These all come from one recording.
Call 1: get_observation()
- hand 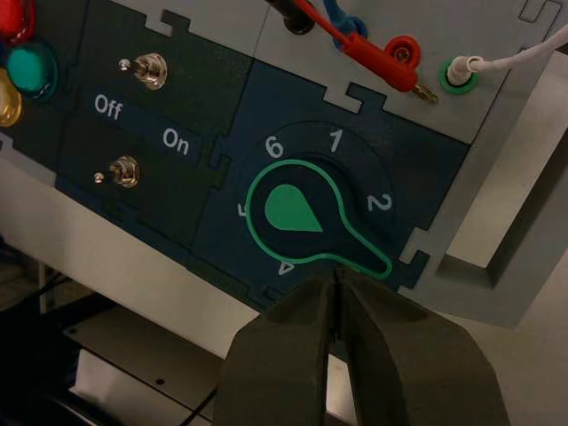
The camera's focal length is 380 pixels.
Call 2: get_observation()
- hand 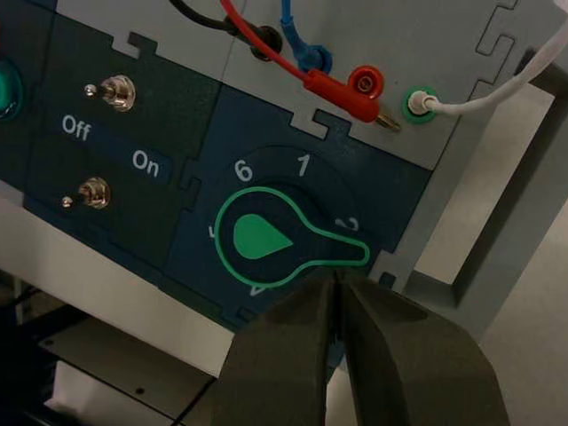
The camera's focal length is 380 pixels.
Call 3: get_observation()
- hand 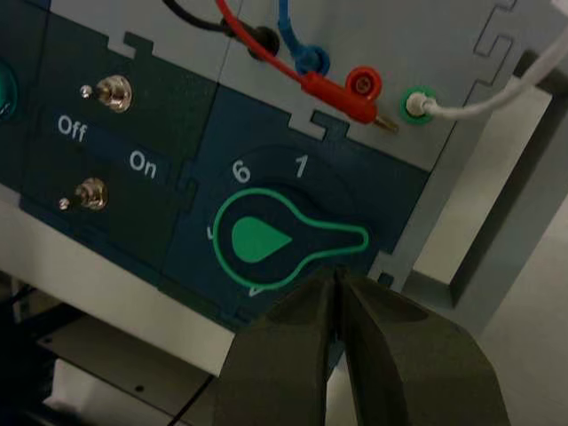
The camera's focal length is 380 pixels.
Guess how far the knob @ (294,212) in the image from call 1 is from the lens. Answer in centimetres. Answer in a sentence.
The depth at the knob @ (294,212) in the image from call 1 is 14.7 cm.
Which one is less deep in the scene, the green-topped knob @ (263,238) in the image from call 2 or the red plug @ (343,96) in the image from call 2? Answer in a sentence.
Between the green-topped knob @ (263,238) in the image from call 2 and the red plug @ (343,96) in the image from call 2, the one that comes first in depth is the red plug.
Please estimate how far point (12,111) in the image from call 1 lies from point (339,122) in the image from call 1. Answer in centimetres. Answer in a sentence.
Point (12,111) in the image from call 1 and point (339,122) in the image from call 1 sit about 19.4 cm from each other.
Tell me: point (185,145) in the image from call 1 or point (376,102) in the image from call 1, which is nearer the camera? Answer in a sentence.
Looking at point (185,145) in the image from call 1 and point (376,102) in the image from call 1, the camera sits closer to point (376,102) in the image from call 1.
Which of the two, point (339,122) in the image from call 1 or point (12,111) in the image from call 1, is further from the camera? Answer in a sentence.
Looking at point (339,122) in the image from call 1 and point (12,111) in the image from call 1, the one further back is point (12,111) in the image from call 1.
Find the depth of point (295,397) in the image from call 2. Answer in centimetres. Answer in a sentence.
The depth of point (295,397) in the image from call 2 is 6.9 cm.
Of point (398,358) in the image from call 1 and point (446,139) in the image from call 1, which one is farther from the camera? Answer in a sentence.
Of point (446,139) in the image from call 1 and point (398,358) in the image from call 1, the more distant from the viewpoint is point (446,139) in the image from call 1.
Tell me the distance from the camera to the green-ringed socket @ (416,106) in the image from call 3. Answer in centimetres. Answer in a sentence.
The camera is separated from the green-ringed socket @ (416,106) in the image from call 3 by 13.5 cm.
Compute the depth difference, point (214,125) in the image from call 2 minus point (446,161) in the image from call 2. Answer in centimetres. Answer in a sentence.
From the camera, point (214,125) in the image from call 2 is more distant than point (446,161) in the image from call 2 by 3.3 cm.
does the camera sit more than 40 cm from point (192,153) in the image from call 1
No
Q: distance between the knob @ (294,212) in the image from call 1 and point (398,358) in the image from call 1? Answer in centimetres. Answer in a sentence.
Between the knob @ (294,212) in the image from call 1 and point (398,358) in the image from call 1, the distance is 8.3 cm.
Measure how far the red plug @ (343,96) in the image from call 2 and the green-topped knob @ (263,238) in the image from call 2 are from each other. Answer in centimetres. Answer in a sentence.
The Euclidean distance from the red plug @ (343,96) in the image from call 2 to the green-topped knob @ (263,238) in the image from call 2 measures 6.2 cm.
